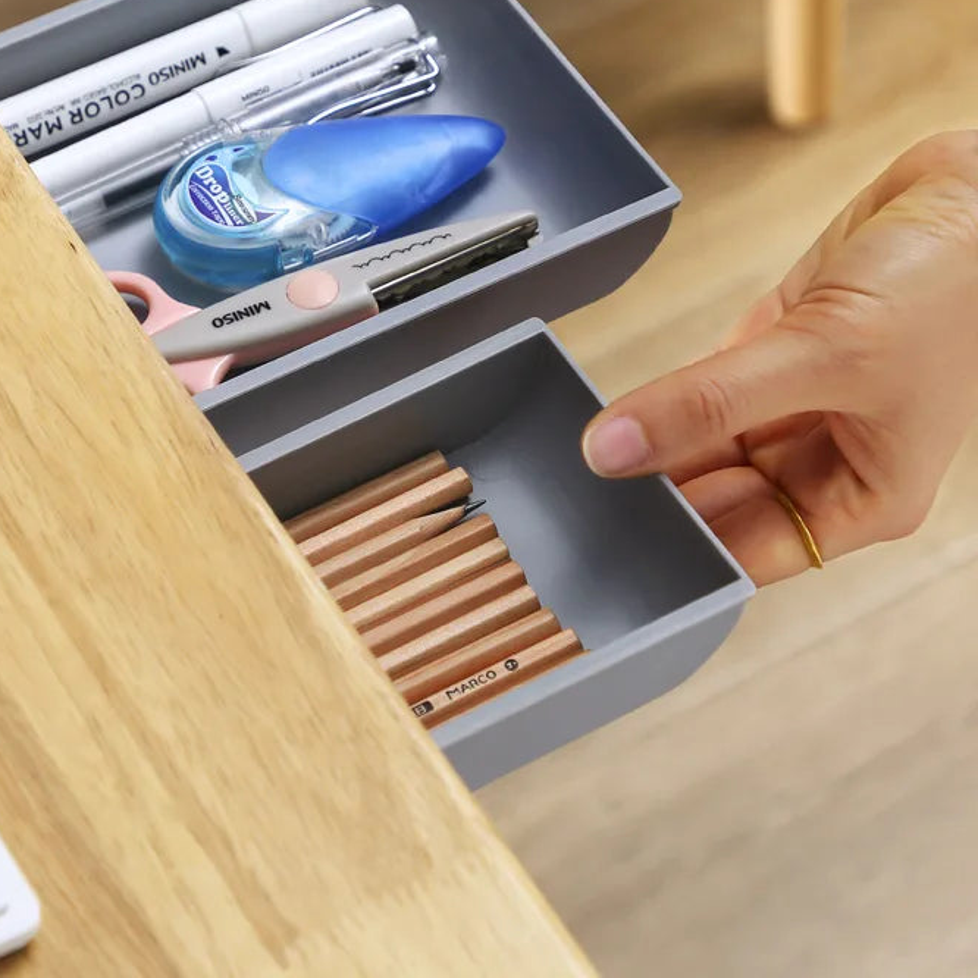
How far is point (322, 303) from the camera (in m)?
1.281
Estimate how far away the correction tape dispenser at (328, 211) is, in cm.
131.0
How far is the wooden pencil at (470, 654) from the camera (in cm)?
124.9
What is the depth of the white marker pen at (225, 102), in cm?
134.2
